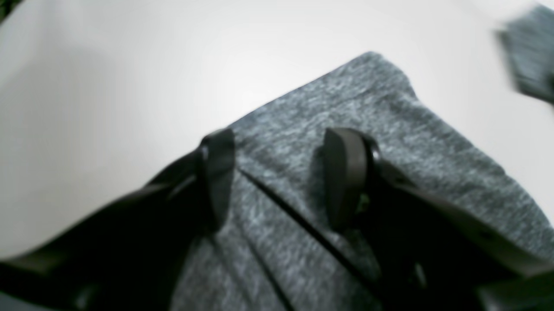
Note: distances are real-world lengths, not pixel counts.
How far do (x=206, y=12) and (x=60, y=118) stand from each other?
104 millimetres

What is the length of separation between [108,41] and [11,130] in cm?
7.0

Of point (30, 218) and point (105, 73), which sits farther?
point (105, 73)

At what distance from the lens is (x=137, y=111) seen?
12.2cm

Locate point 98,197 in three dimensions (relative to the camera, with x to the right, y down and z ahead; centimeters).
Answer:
(-8.1, 1.8, 10.4)

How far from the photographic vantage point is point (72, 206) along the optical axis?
0.102 metres

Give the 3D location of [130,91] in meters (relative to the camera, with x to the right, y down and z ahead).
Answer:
(-0.082, -0.036, 0.127)

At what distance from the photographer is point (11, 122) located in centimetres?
11.8

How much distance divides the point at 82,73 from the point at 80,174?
6.3cm

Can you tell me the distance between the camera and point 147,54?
137 mm

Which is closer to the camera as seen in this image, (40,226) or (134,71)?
(40,226)

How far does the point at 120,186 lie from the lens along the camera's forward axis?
0.106m

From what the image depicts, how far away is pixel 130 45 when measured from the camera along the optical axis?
0.140 metres

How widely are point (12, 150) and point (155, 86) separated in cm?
7.3

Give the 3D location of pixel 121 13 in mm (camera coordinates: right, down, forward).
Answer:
(-104, -94, 151)

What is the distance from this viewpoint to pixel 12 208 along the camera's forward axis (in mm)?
100

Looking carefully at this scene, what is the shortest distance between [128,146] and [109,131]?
1.4cm

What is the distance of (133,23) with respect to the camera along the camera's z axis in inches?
5.79

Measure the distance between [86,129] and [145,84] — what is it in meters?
0.037

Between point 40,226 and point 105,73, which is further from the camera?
point 105,73

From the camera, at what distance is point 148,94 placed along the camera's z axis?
12.6 cm
